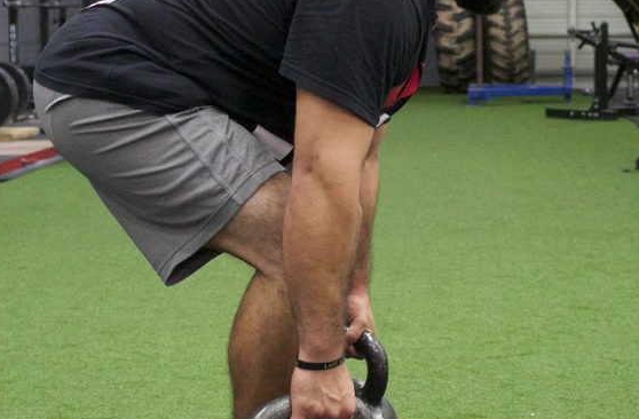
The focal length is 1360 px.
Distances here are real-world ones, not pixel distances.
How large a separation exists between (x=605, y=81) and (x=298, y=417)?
305 inches

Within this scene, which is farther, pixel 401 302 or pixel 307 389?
pixel 401 302

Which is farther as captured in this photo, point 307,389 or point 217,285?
point 217,285

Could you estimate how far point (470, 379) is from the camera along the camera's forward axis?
2555 mm

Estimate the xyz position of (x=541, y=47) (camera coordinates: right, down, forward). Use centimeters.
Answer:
(205, -150, 1260)

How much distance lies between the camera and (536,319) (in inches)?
121

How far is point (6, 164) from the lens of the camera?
6.34 metres

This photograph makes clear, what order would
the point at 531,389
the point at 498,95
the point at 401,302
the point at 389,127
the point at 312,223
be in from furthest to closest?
the point at 498,95, the point at 389,127, the point at 401,302, the point at 531,389, the point at 312,223

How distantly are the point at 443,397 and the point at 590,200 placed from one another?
2840 millimetres

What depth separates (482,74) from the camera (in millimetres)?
11552

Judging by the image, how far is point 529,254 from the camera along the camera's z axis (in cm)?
396

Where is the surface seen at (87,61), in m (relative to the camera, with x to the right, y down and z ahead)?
(-0.28, -0.18, 1.66)

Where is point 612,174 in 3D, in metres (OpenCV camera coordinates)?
(1.28, -0.15, 5.97)

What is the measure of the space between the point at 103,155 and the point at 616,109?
7.55 m

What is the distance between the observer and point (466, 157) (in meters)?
6.77

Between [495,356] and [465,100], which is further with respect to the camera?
[465,100]

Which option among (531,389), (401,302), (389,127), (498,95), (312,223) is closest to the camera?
(312,223)

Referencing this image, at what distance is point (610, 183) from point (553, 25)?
7.14 meters

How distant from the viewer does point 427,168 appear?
6.31 m

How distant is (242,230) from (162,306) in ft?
5.61

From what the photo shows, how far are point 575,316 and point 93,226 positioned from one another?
6.85 ft

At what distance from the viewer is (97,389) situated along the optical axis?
2520 mm

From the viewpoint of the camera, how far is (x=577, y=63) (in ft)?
41.7
